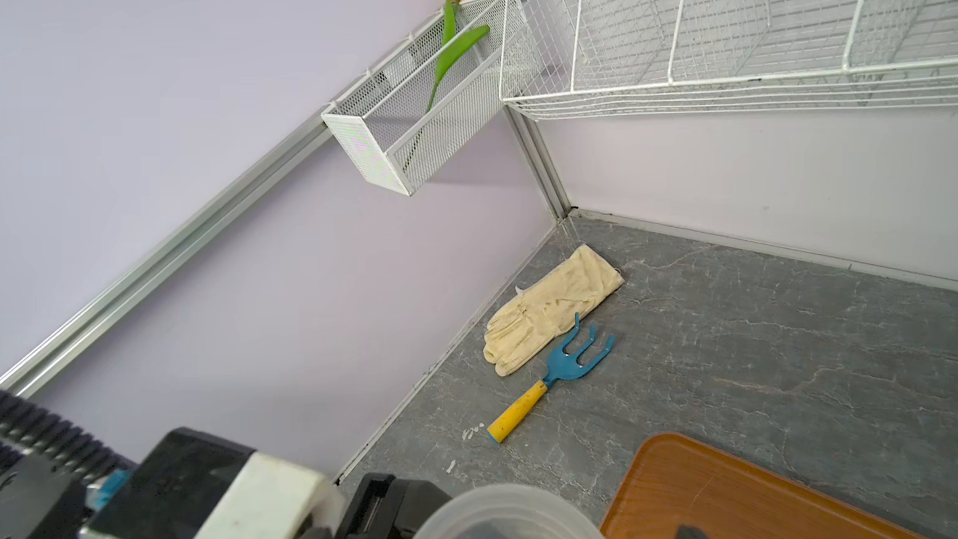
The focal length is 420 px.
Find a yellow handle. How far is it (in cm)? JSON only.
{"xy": [506, 423], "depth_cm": 57.4}
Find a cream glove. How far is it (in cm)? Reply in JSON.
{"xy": [535, 317], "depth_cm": 68.0}
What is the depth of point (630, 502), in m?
0.45
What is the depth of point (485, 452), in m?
0.58
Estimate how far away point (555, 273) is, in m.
0.73
